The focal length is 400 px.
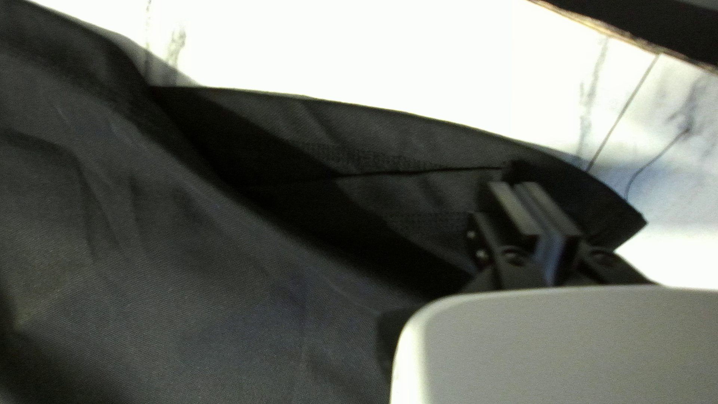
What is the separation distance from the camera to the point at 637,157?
0.16 meters

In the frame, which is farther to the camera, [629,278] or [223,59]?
[223,59]

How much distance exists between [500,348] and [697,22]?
0.15 m

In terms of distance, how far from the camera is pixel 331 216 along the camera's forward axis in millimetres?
174

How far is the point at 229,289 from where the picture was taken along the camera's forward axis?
0.19 m

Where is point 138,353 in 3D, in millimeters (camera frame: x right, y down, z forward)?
(-112, 79, 208)

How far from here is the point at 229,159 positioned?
7.04 inches

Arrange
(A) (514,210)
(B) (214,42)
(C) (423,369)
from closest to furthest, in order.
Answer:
(C) (423,369)
(A) (514,210)
(B) (214,42)

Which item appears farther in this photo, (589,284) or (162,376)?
(162,376)

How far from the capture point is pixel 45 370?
211mm

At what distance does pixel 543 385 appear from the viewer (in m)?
0.06

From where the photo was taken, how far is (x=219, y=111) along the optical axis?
0.17 metres

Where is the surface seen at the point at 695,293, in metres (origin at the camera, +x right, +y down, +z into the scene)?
(0.067, 0.017, 0.077)

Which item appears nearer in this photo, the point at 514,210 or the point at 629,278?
the point at 629,278

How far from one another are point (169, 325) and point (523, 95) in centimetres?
19.6

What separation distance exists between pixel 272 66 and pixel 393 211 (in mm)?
81

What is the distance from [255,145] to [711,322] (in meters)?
0.16

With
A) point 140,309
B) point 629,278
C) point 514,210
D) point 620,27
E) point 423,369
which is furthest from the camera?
point 140,309

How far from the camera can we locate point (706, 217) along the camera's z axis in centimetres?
16.2

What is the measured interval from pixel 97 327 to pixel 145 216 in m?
0.07

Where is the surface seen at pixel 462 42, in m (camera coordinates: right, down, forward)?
(0.044, -0.064, 0.157)

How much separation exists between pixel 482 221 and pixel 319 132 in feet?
0.25

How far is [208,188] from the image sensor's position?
0.541 ft
